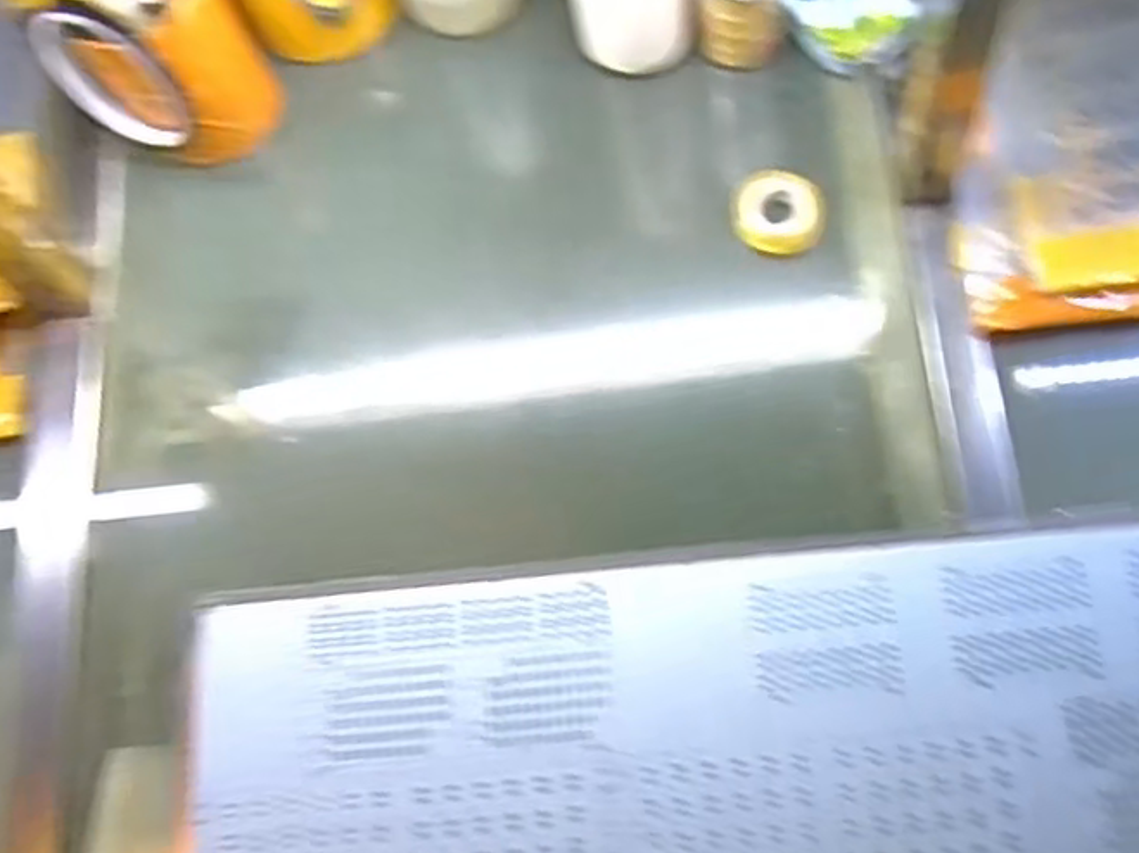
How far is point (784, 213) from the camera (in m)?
0.622
